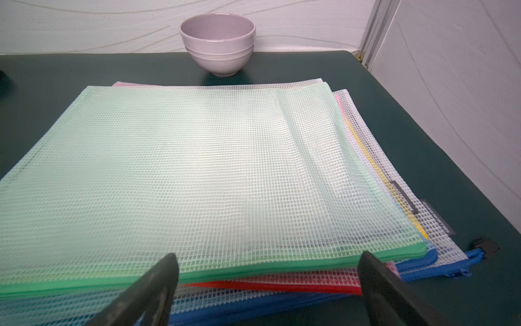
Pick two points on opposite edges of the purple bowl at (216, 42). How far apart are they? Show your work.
Actual span ≈ 10.5 cm
Edges: (183, 42), (254, 46)
Span in the image = sqrt((254 - 183)^2 + (46 - 42)^2) = 71 px
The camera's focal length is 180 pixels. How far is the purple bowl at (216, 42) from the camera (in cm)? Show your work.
Distance = focal length * actual span / span in the image = 180 * 10.5 / 71 = 26.6 cm
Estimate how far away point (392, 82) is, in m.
0.40
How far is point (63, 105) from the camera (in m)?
0.26
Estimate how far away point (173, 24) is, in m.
0.37
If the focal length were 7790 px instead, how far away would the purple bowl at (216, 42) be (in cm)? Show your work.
Distance = focal length * actual span / span in the image = 7790 * 10.5 / 71 = 1152.0 cm
